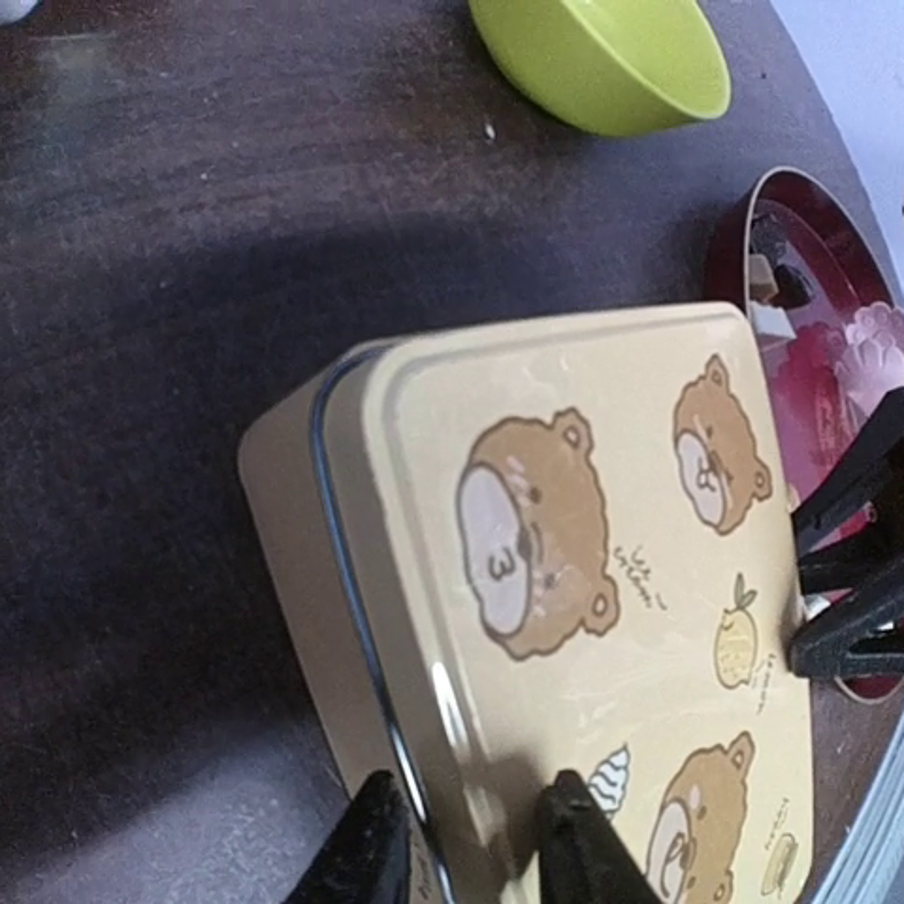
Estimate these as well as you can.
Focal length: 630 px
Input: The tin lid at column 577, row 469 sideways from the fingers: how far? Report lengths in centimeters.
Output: 1.7 cm to the right.
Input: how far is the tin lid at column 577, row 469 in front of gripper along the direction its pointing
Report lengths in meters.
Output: 0.032 m.
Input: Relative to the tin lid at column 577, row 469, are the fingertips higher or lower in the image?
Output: Lower.
